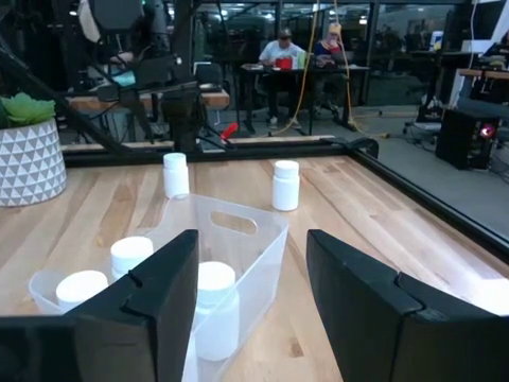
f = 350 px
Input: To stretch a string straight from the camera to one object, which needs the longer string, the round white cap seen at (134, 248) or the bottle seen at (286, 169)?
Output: the bottle
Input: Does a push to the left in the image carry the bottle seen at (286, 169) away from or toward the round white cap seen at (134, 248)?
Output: toward
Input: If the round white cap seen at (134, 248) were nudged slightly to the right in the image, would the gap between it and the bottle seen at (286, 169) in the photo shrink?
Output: yes
